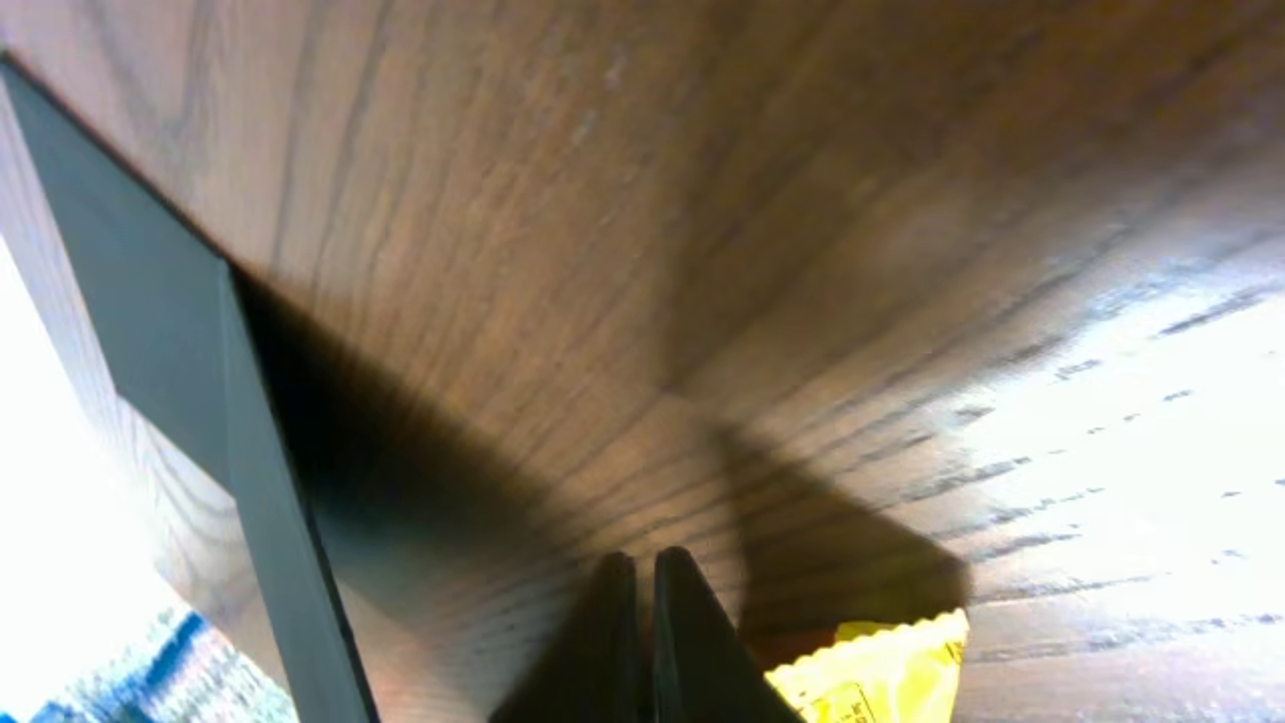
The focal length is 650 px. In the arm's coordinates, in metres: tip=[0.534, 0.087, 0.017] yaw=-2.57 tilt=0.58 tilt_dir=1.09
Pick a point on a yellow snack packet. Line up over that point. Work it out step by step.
Yellow snack packet: at (880, 679)
Going straight down, the gripper lands at: (714, 473)
Offset right in the picture ~ 0.035 m
Offset up in the picture ~ -0.011 m
Picture right, in the arm's axes = (cos(yaw), sin(yaw)) = (cos(-2.57), sin(-2.57)) = (-0.841, -0.541)
Picture up, in the arm's axes = (-sin(yaw), cos(yaw)) = (0.541, -0.841)
Move = offset right * picture right + offset up * picture up = 0.035 * (-0.841, -0.541) + (-0.011) * (0.541, -0.841) = (-0.035, -0.010) m
New position = tip + move = (0.534, 0.087) + (-0.035, -0.010) = (0.499, 0.077) m
Length of the move = sqrt((-0.035)**2 + (-0.010)**2) = 0.036 m
Lined up before moving (within 0.02 m)? 0.036 >= 0.02, so no
